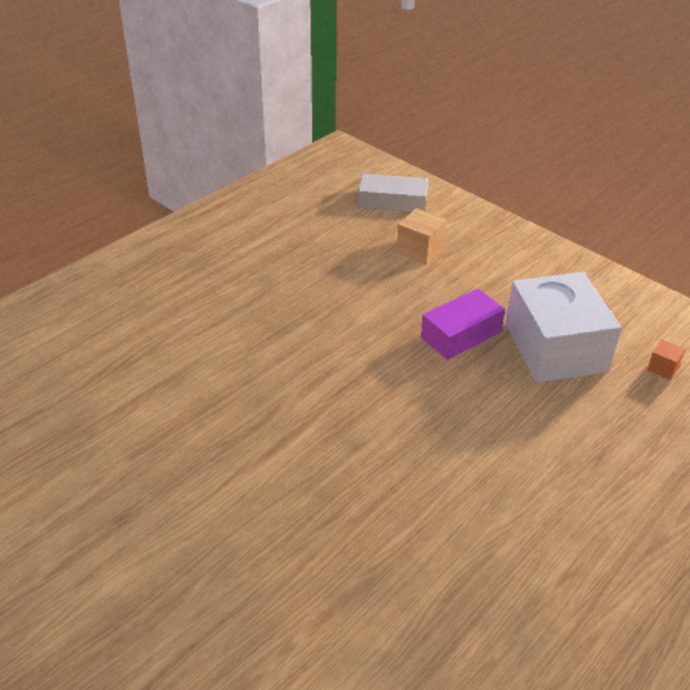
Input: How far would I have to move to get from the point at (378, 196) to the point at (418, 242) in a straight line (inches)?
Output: roughly 4.4in
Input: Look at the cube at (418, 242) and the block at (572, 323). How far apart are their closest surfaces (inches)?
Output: roughly 5.0in
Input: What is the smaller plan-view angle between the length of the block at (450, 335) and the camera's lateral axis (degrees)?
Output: roughly 35°
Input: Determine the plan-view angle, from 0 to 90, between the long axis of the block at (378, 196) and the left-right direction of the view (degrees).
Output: roughly 7°
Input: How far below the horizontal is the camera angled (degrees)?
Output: roughly 42°
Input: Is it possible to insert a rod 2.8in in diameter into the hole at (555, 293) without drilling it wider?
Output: nope
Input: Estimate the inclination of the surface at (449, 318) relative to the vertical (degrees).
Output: roughly 90°
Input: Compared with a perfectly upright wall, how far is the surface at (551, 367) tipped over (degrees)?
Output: roughly 0°
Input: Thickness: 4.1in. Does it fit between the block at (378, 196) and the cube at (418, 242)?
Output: nope
